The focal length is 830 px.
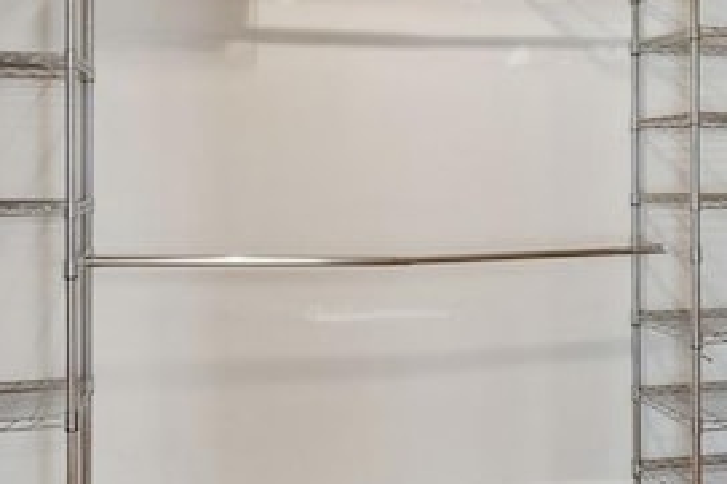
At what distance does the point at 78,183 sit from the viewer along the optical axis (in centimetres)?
219

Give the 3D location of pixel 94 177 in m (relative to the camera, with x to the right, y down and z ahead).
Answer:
(-0.80, -0.20, 2.43)

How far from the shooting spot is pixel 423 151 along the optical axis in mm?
2662

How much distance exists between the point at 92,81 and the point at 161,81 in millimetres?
203

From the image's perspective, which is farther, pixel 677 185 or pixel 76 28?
pixel 677 185

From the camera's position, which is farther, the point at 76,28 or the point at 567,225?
the point at 567,225

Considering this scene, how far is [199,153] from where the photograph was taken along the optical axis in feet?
8.20

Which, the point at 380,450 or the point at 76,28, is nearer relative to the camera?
the point at 76,28

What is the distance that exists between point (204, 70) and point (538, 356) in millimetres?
1441

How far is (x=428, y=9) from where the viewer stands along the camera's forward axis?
103 inches

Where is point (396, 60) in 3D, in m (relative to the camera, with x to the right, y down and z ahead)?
(0.11, -0.59, 2.61)

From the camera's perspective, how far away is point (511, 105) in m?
2.71

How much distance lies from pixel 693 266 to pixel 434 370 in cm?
87

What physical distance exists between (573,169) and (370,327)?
860mm

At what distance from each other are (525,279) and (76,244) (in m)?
1.44

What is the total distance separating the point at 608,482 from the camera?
2.90 metres

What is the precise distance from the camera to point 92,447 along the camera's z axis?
2496 millimetres

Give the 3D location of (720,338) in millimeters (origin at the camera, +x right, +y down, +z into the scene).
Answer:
(1154, 302, 2730)

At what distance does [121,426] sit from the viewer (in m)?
2.52

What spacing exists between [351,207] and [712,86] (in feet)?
4.40

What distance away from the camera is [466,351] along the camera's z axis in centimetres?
277
